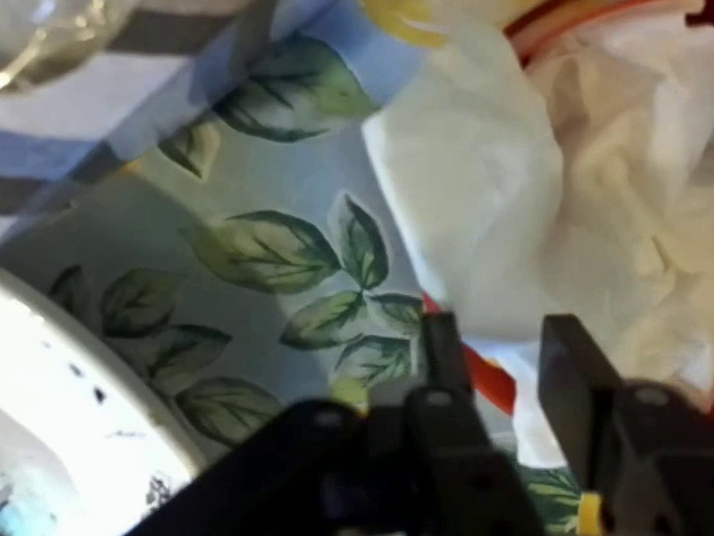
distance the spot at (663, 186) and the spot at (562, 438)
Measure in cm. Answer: Approx. 8.2 centimetres
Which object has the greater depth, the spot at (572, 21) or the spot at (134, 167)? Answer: The spot at (134, 167)
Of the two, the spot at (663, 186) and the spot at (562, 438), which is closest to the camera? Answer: The spot at (562, 438)
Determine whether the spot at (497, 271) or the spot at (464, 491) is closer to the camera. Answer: The spot at (464, 491)
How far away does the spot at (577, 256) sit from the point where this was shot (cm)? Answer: Approx. 19.4 centimetres
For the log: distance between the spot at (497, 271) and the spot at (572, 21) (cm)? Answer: Approx. 6.4 centimetres
